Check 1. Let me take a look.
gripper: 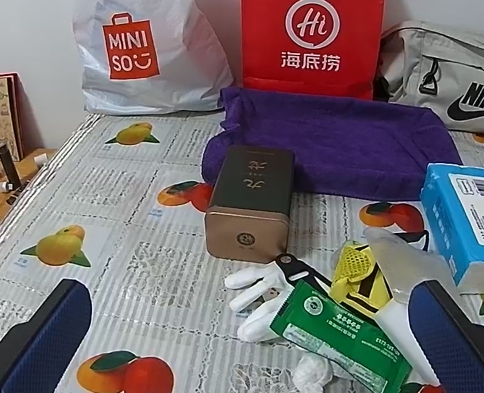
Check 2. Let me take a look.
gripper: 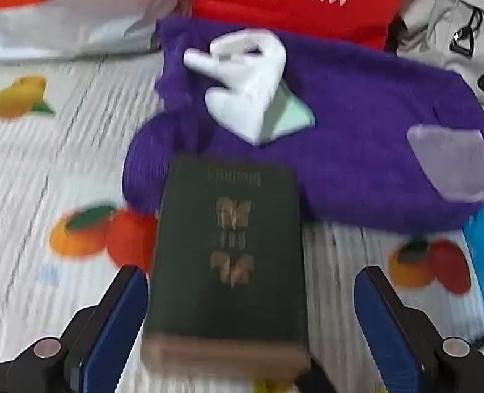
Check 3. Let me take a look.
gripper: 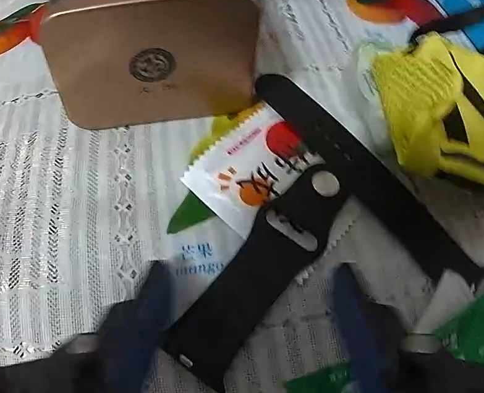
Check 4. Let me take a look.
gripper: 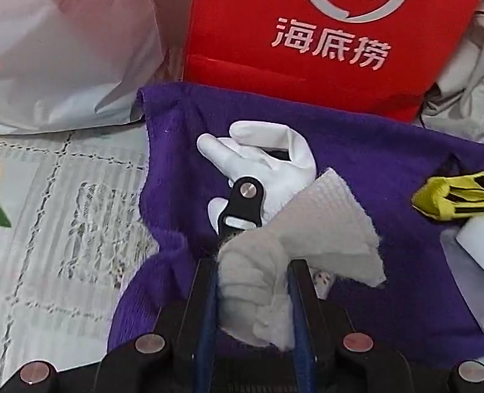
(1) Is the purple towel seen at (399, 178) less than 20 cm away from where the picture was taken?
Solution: nope
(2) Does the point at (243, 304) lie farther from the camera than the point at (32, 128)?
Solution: nope
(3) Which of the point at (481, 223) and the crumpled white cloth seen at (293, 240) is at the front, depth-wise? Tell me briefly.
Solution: Should be the crumpled white cloth seen at (293, 240).
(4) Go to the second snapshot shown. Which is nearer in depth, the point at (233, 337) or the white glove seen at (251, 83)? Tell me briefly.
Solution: Should be the point at (233, 337).
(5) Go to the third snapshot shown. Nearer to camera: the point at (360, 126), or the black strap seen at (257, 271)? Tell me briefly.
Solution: Going with the black strap seen at (257, 271).
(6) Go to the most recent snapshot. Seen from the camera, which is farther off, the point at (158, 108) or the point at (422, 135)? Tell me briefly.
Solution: It would be the point at (422, 135).
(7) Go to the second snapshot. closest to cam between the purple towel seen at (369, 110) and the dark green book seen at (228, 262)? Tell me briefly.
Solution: The dark green book is in front.
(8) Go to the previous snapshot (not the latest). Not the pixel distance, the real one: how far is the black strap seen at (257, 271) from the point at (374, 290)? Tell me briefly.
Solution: Best guess: 4.4 cm.
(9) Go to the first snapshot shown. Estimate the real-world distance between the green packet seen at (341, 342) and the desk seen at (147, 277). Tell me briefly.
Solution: ~19.4 cm
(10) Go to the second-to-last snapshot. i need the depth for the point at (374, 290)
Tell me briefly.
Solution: The point at (374, 290) sits about 13.0 cm away.
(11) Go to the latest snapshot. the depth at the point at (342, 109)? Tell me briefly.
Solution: It's roughly 32.8 cm from the lens.
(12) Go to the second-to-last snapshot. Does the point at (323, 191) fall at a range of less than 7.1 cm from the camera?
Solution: nope
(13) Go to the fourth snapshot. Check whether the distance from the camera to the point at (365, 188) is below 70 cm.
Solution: yep
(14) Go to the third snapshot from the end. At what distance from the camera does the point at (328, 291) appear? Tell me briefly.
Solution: 25.2 cm.
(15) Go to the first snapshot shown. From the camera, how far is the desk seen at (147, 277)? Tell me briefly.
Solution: About 36.2 cm from the camera.
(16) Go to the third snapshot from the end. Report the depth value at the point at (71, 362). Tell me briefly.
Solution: I'd say 6.6 cm.
